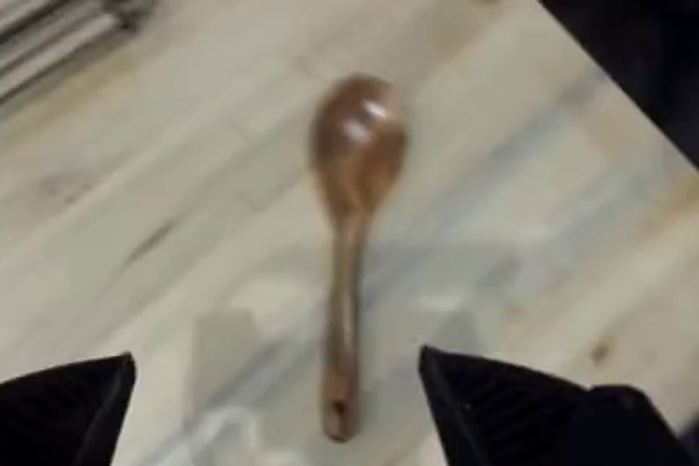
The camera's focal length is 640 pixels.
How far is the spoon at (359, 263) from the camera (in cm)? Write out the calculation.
Actual size ≈ 23.7 cm
Endpoints: (359, 75), (359, 419)
Size in pixels = 419 - 75 = 344 px
Depth = focal length × actual size / size in pixels = 640 × 23.7 / 344 = 44.1 cm
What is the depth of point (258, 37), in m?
0.47
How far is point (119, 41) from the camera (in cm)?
47.0
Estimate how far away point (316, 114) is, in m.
0.47
